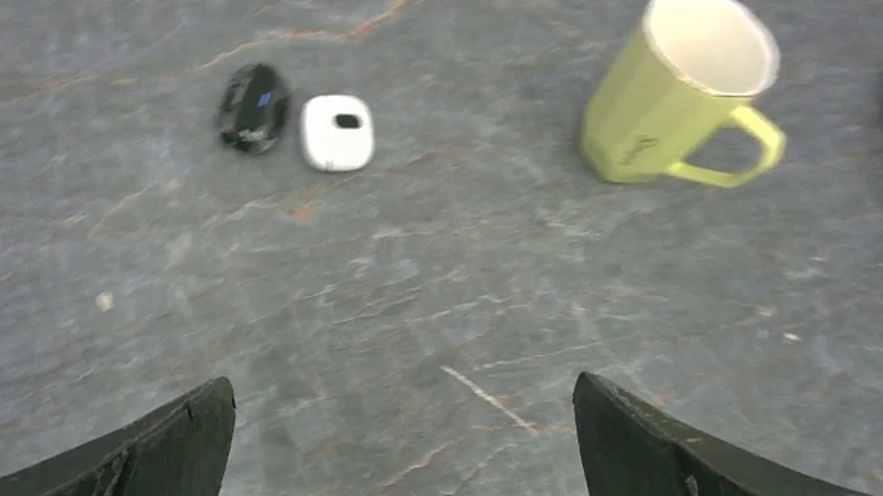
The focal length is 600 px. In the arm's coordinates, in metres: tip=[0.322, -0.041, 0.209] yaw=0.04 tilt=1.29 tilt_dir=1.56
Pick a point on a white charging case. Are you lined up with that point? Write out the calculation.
White charging case: at (336, 123)
Where the gripper would land if it went straight down: (351, 489)
Error right in the picture: about -0.019 m
Error up in the picture: about 0.224 m
Picture right, in the arm's axes = (cos(yaw), sin(yaw)) = (cos(0.04), sin(0.04)) = (0.999, 0.040)
Picture up, in the arm's axes = (-sin(yaw), cos(yaw)) = (-0.040, 0.999)
Move = error right * picture right + error up * picture up = -0.019 * (0.999, 0.040) + 0.224 * (-0.040, 0.999) = (-0.028, 0.223) m
New position = tip + move = (0.322, -0.041) + (-0.028, 0.223) = (0.294, 0.182) m
Length of the move = sqrt((-0.028)^2 + 0.223^2) = 0.225 m
Lined up (within 0.02 m)? 0.225 >= 0.02, so no
